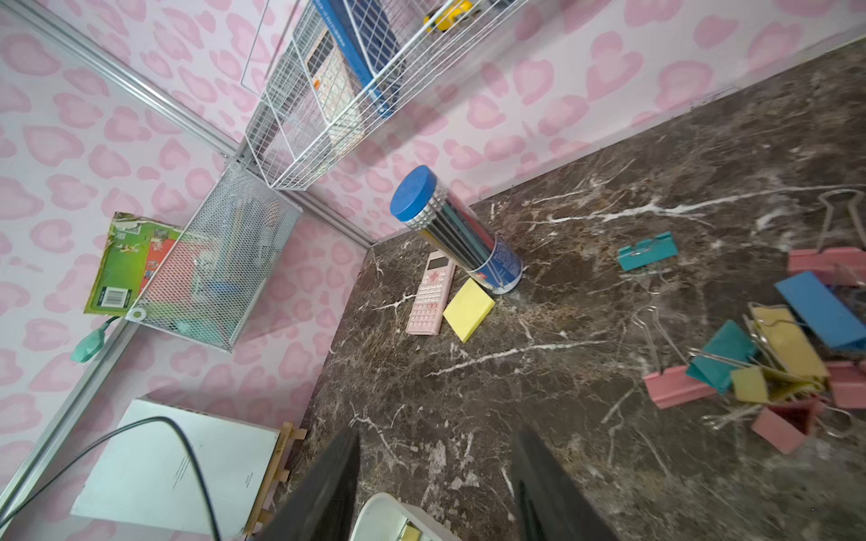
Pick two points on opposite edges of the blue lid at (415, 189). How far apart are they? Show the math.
Physical span ~ 6.3 cm
Endpoints: (396, 217), (430, 170)
Apparent span = sqrt((430 - 396)**2 + (217 - 170)**2) = 58 px
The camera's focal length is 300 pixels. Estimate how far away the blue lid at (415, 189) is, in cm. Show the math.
Distance = focal length * physical span / apparent span = 300 * 6.3 / 58 = 32.6 cm
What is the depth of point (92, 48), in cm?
58.4
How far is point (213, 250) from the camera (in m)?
0.63
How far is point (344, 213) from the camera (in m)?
0.89
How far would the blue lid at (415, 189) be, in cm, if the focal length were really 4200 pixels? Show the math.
Distance = focal length * physical span / apparent span = 4200 * 6.3 / 58 = 456.2 cm
